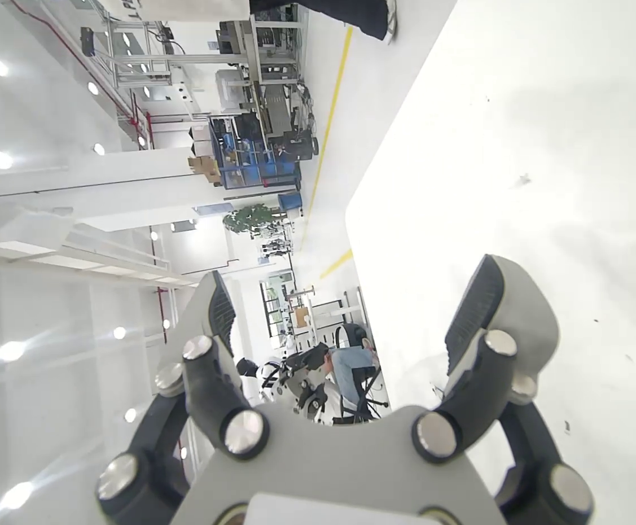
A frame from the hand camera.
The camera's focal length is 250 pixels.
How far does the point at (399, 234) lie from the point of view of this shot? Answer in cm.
About 41.0 centimetres from the camera.
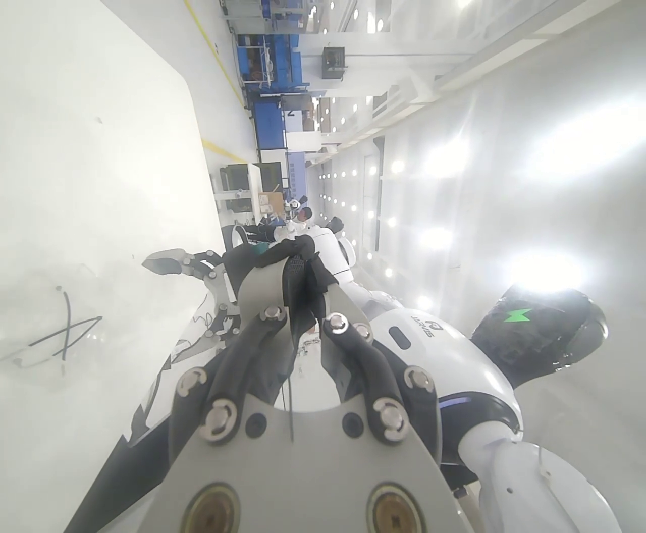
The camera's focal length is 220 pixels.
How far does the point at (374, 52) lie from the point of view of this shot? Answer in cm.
About 409.4 centimetres from the camera.
